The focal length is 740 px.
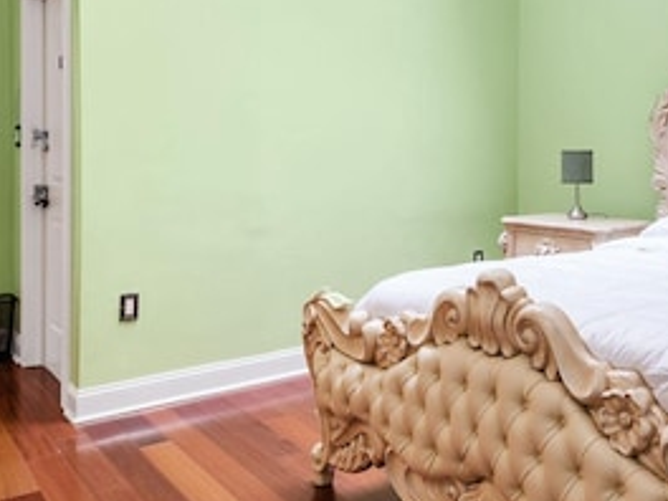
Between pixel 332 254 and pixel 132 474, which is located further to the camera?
pixel 332 254

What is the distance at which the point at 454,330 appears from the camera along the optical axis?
6.37 feet

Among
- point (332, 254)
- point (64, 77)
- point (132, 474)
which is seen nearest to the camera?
point (132, 474)

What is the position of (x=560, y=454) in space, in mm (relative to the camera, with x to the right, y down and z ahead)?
(505, 442, 1651)

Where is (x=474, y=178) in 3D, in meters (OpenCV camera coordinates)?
(0.89, -0.46, 4.56)

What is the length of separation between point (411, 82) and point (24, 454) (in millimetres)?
2620

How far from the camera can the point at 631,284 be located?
2.13 meters

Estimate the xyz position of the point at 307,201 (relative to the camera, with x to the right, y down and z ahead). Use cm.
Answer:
(-12, -27, 392)

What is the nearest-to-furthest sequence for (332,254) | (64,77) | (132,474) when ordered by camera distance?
(132,474)
(64,77)
(332,254)

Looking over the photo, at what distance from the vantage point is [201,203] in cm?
359

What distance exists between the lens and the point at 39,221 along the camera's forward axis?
4165 mm

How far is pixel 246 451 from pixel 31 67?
2419 millimetres

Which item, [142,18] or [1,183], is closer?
[142,18]

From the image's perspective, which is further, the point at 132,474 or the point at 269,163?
the point at 269,163

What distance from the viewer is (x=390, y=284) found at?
240cm

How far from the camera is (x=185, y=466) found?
2.89 meters

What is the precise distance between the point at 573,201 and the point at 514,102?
0.79 meters

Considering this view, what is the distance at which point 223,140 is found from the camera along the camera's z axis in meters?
3.61

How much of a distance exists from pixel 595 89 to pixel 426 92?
100 cm

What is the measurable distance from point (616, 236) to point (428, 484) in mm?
2092

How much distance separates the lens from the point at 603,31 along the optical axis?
4.04 meters

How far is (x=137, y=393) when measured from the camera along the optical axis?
3.50 meters

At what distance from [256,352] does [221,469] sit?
3.37ft
